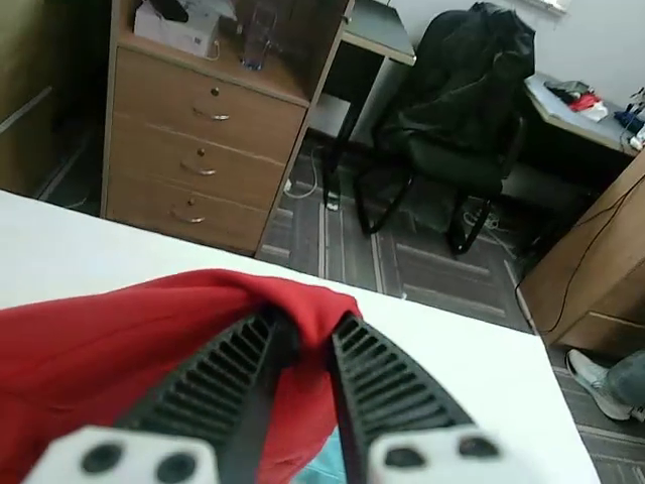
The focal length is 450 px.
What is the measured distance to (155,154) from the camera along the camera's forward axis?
4.506ft

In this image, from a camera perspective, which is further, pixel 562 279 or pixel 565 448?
pixel 562 279

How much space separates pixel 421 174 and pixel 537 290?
70.7 cm

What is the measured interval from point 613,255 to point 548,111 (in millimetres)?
555

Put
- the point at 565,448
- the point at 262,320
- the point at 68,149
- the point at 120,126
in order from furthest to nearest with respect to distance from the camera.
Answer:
the point at 68,149, the point at 120,126, the point at 565,448, the point at 262,320

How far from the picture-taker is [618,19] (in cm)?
188.0

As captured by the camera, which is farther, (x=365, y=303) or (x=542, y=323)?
(x=542, y=323)

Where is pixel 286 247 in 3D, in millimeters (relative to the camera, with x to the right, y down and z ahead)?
(-176, 20, 1727)

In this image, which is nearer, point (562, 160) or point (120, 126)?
point (120, 126)

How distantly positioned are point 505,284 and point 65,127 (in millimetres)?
1902

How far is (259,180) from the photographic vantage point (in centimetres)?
143.9

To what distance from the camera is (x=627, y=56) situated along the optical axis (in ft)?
6.47

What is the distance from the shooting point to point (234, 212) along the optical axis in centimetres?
151.5

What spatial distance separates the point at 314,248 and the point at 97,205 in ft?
2.64

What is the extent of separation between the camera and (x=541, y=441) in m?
0.52

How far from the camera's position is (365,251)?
1865mm

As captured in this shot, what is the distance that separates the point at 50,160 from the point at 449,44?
158.5 centimetres

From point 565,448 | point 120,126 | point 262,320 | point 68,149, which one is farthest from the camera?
point 68,149

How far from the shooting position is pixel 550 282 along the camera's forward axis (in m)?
1.86

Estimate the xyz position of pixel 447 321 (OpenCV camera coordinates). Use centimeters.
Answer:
(15.7, 10.7, 61.9)

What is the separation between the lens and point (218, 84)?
4.061 feet

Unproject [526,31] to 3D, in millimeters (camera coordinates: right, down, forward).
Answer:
(725, -789, 1709)

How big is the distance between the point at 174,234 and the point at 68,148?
0.64m
